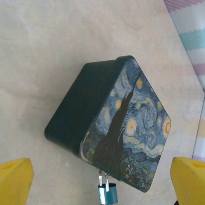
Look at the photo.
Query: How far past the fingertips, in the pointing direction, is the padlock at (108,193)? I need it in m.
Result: About 0.076 metres
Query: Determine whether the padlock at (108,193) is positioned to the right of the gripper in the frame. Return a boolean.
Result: True
